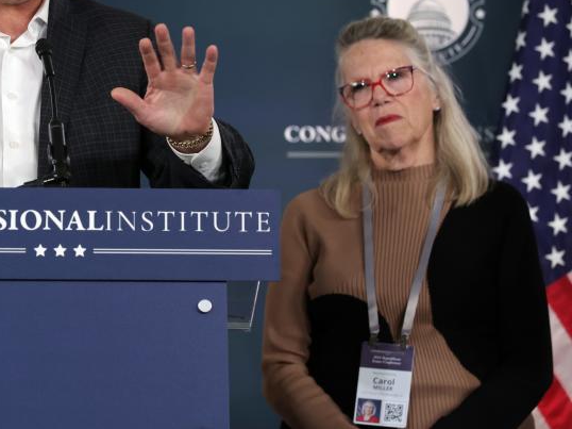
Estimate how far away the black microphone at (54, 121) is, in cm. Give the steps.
Opposite edges: (45, 38), (37, 186)
True size across the line of sight: about 24.1 cm
Size in pixels = sqrt((45 - 37)^2 + (186 - 38)^2) = 148 px
Focal length: about 2510 px
Depth = focal length * true size / size in pixels = 2510 * 24.1 / 148 = 408.7 cm
